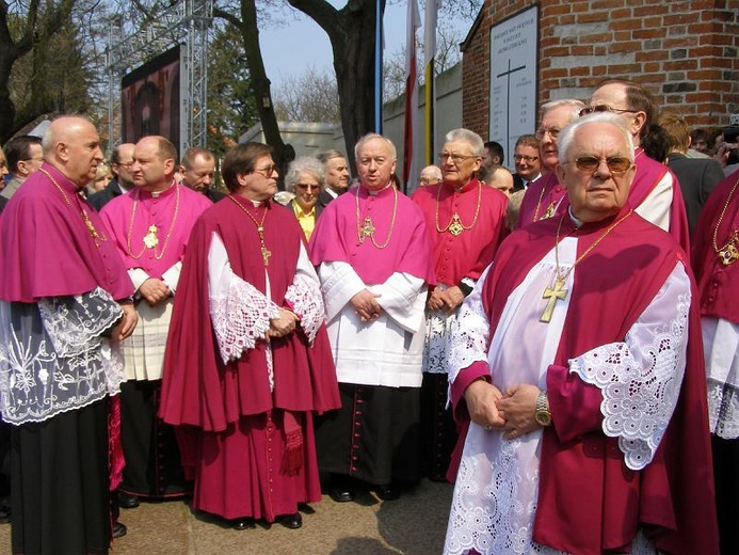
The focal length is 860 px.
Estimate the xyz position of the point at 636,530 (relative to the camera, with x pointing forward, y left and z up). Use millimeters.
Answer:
(2625, -812, -771)

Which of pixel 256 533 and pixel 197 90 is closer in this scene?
pixel 256 533

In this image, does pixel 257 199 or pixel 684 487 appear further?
pixel 257 199

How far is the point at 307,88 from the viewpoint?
46.2m

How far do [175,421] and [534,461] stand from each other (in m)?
2.47

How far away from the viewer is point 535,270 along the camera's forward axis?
114 inches

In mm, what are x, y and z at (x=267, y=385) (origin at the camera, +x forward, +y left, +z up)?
(4652, 553, -584)

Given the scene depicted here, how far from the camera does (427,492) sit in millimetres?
5379

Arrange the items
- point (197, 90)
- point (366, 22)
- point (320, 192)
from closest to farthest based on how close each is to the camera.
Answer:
point (320, 192)
point (366, 22)
point (197, 90)

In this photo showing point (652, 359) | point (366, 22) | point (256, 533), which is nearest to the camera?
point (652, 359)

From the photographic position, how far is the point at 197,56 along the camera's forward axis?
17297 millimetres

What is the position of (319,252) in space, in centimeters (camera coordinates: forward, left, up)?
(533, 31, 15)

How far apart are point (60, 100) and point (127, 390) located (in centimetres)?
2382

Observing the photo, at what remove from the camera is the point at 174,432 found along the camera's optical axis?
534cm

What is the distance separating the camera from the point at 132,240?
5.17 m

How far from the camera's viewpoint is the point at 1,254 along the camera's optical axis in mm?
3928

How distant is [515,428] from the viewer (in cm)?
274

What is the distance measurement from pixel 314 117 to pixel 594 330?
145ft

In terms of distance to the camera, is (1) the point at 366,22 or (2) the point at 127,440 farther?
(1) the point at 366,22

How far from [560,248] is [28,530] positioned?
2750 mm

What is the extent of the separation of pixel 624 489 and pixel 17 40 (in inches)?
1052

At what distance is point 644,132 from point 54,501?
3.18 m

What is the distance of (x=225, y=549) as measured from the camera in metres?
4.50
